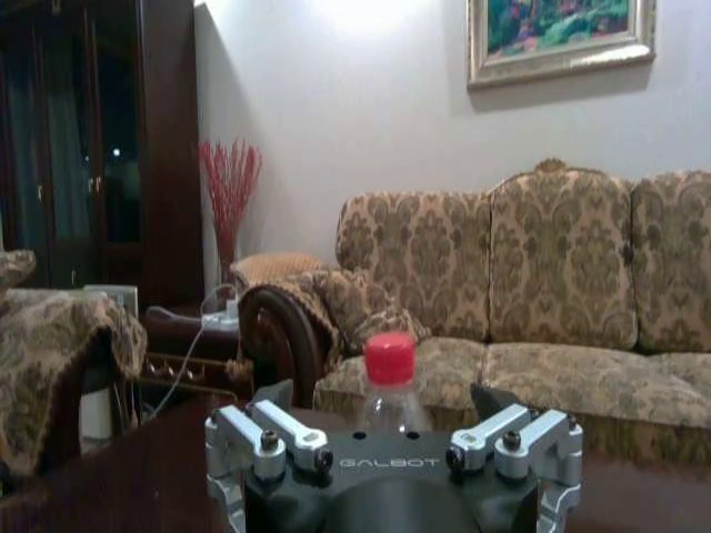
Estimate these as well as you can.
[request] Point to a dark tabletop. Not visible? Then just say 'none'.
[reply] (x=123, y=472)
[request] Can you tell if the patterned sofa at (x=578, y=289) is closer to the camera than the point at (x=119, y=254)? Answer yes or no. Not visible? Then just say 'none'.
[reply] yes
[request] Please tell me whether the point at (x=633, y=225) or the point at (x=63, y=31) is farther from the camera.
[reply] the point at (x=63, y=31)
